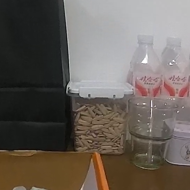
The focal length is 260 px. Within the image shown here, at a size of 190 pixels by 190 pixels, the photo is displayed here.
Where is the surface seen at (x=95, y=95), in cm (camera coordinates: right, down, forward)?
(0.1, 0.1, 45.2)

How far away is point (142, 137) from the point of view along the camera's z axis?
446mm

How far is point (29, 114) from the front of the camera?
1.512 ft

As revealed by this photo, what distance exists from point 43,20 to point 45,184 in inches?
10.88

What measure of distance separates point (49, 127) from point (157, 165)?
205 millimetres

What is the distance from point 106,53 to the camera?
56.2cm

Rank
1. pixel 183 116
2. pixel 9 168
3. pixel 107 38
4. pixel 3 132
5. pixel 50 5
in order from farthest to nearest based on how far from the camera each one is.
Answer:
pixel 107 38, pixel 183 116, pixel 3 132, pixel 50 5, pixel 9 168

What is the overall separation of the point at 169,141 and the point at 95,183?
0.24 m

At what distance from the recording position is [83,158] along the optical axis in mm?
302

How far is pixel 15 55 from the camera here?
44.9cm

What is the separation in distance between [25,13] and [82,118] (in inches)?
8.42

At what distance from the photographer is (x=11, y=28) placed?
17.42 inches

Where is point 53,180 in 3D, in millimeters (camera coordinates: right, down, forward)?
(-50, 106, 305)

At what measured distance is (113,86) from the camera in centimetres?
48.0

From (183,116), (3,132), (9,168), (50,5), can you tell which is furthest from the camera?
(183,116)

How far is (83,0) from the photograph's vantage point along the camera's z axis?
0.54 metres

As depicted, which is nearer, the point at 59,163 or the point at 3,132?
the point at 59,163

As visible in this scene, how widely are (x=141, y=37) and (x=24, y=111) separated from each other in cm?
27.4

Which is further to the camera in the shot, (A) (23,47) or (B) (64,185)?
(A) (23,47)

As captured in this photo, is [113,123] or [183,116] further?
[183,116]

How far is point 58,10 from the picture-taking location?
0.43 m

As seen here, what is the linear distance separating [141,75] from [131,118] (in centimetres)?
9.6

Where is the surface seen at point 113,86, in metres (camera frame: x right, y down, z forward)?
(0.034, -0.017, 0.481)
